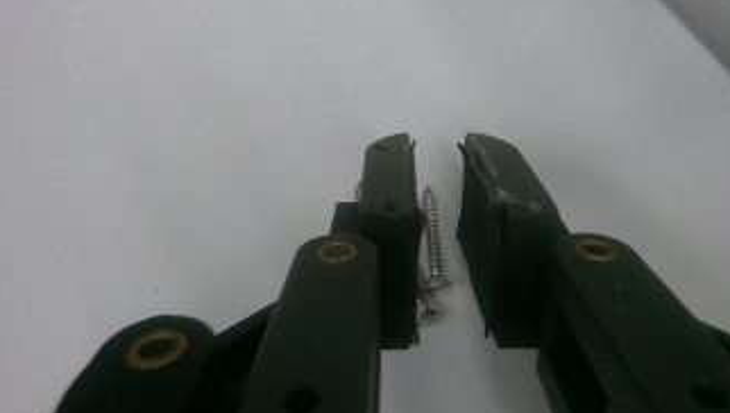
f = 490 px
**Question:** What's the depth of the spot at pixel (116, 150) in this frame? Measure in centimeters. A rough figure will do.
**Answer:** Around 15cm

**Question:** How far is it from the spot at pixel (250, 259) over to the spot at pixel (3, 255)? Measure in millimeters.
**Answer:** Around 78mm

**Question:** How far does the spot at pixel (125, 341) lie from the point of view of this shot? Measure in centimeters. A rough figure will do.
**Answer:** Around 7cm

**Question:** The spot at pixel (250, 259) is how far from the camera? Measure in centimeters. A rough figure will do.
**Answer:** Around 13cm

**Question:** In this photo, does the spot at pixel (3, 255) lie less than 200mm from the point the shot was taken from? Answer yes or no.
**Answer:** Yes

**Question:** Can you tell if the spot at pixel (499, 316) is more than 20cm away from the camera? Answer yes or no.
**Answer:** No

